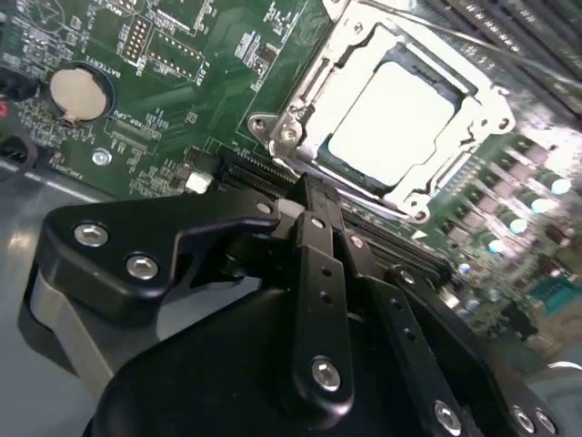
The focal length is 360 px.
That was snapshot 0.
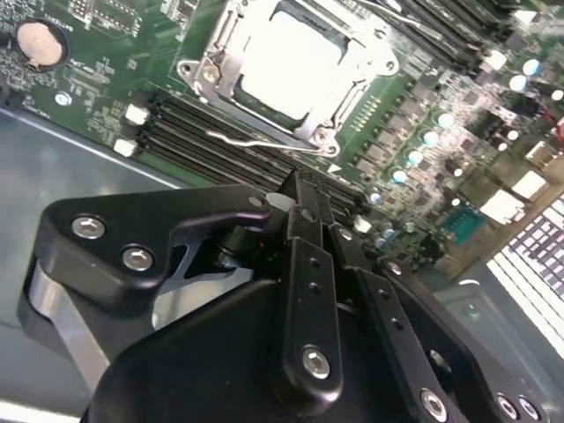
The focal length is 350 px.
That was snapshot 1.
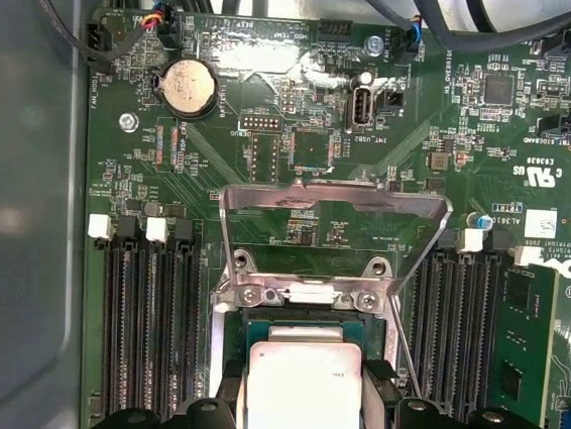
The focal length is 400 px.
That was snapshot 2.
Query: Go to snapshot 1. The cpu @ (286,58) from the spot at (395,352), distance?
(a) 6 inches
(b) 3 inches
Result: (a)
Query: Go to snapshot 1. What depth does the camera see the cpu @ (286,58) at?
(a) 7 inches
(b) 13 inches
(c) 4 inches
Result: (a)
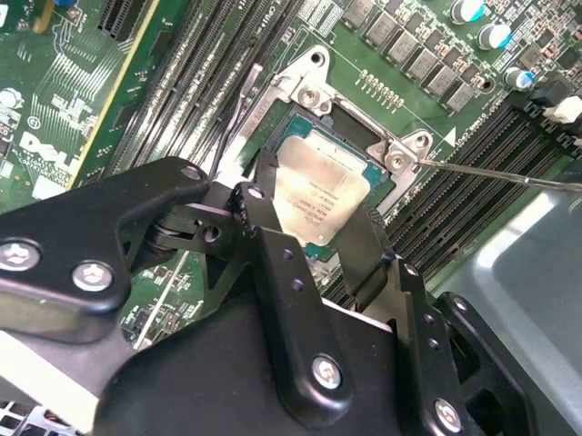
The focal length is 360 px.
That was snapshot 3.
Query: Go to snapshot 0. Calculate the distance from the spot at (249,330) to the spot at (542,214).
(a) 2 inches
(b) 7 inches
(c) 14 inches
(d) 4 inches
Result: (b)
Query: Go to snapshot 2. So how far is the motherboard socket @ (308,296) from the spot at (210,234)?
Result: 2 inches
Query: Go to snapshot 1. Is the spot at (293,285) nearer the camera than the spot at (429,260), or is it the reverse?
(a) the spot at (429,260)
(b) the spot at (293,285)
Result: (b)
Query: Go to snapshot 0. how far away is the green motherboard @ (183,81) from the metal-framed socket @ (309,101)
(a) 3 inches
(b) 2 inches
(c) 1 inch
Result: (b)
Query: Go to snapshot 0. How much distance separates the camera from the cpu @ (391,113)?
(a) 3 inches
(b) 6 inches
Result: (b)
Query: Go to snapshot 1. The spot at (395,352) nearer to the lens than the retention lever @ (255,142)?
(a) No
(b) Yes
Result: (b)
